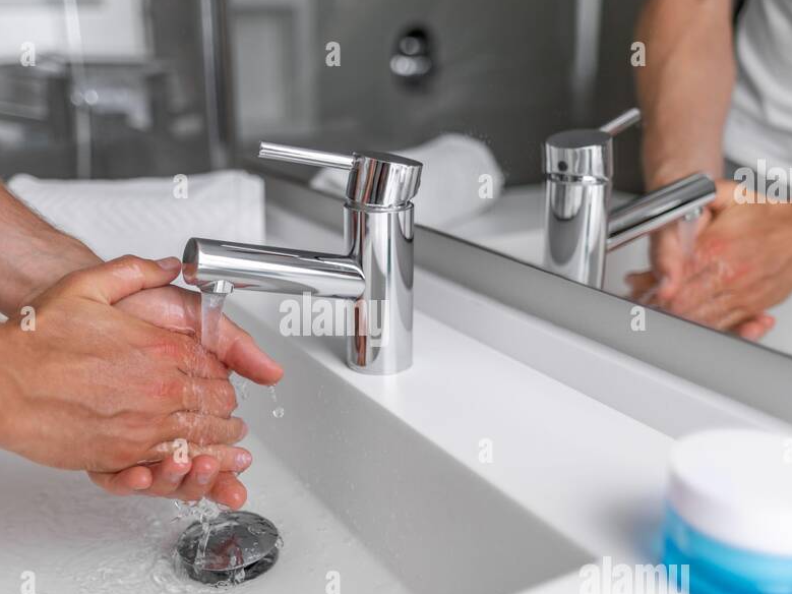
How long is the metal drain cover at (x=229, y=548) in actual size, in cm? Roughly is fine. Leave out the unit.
6
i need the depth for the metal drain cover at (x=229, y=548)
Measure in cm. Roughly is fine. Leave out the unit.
79
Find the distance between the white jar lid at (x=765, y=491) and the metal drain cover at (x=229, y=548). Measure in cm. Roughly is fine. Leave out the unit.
34
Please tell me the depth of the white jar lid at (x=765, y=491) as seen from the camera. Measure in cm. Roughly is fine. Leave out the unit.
56
